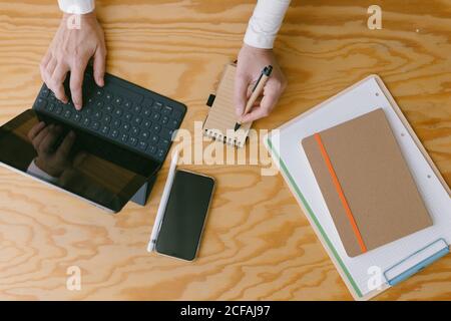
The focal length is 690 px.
| d(the smartphone at (x=184, y=215), the point at (x=76, y=54)) | 318 mm |
| the black tablet keyboard at (x=119, y=114) depth value | 1124 mm |
| the smartphone at (x=184, y=215) z-depth | 1120 mm |
| the small spiral notepad at (x=226, y=113) depth | 1136 mm |
| the brown cover notebook at (x=366, y=183) camera distance | 1103 mm |
| the point at (x=66, y=55) z distance from camera | 1131 mm |
| distance camera to the point at (x=434, y=241) | 1100 mm |
